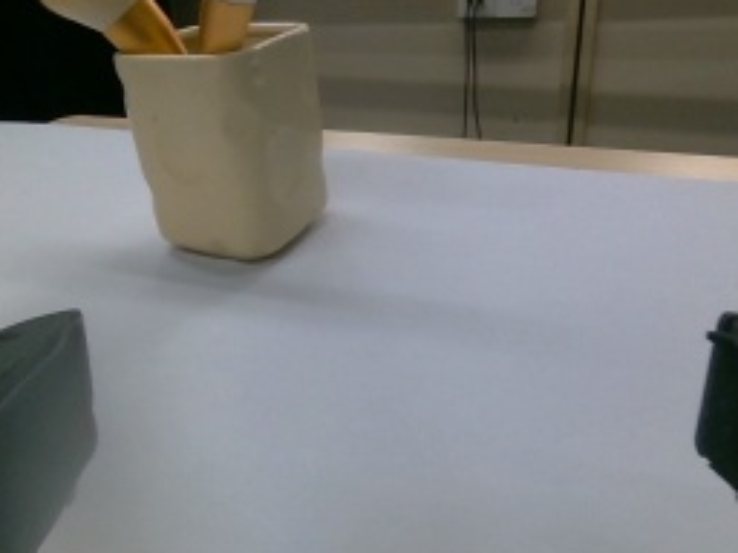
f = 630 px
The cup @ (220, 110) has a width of 0.098 m.
